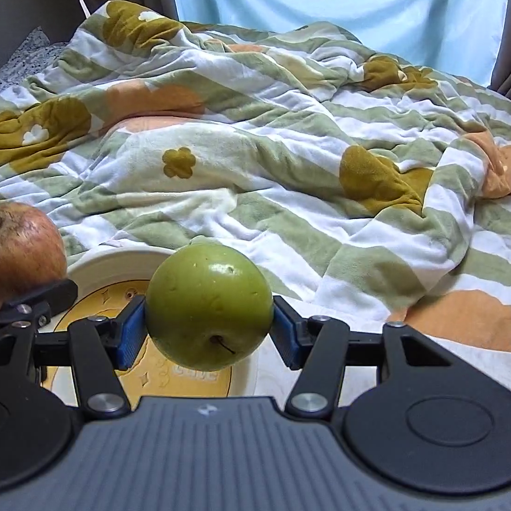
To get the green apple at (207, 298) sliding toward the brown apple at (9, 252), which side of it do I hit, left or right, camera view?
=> right
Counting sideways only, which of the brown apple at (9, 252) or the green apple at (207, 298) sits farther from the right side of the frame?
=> the brown apple
